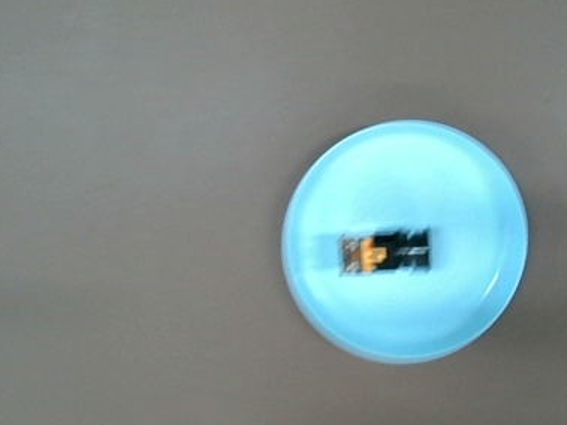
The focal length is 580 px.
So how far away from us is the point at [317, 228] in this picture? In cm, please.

The depth is 45.3 centimetres.

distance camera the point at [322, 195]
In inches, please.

Maybe 17.7 inches.

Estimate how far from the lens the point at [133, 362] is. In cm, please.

Roughly 48.8 centimetres from the viewpoint.

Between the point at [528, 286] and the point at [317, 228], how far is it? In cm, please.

About 17.8 centimetres apart.

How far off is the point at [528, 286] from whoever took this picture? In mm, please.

The depth is 451 millimetres.

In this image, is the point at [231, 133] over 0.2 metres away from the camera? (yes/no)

Yes.

